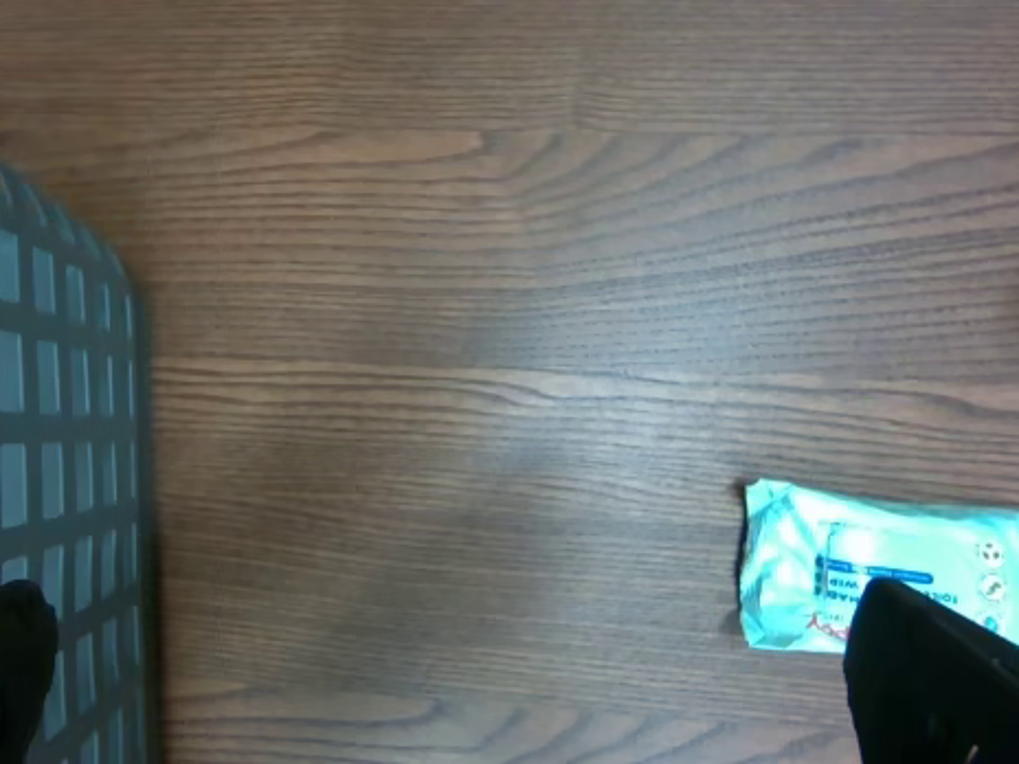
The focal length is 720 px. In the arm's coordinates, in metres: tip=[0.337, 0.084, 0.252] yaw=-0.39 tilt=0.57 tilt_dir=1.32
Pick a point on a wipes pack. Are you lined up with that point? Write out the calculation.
Wipes pack: at (829, 541)
Going straight down, the gripper lands at: (473, 496)
Offset right in the picture: about 0.157 m
Offset up in the picture: about -0.017 m
Picture right, in the arm's axes = (cos(yaw), sin(yaw)) = (cos(-0.39), sin(-0.39)) = (0.925, -0.380)
Picture up, in the arm's axes = (-sin(yaw), cos(yaw)) = (0.380, 0.925)
Move = offset right * picture right + offset up * picture up = 0.157 * (0.925, -0.380) + (-0.017) * (0.380, 0.925) = (0.139, -0.075) m
Goal = tip + move = (0.337, 0.084) + (0.139, -0.075) = (0.476, 0.009) m
Length of the move = sqrt(0.139^2 + (-0.075)^2) = 0.158 m
Lined up (within 0.02 m)? 0.158 >= 0.02, so no
